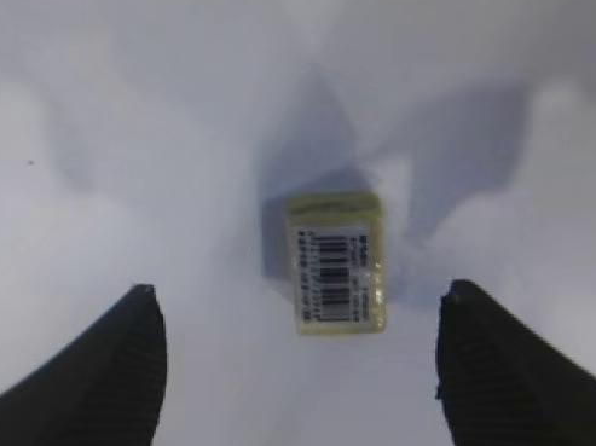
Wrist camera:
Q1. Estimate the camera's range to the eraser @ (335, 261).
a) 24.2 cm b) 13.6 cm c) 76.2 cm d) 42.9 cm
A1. b) 13.6 cm

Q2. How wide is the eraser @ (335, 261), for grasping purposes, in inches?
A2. 0.9 in

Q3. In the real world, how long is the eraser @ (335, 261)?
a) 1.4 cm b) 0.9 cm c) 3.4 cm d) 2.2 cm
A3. c) 3.4 cm

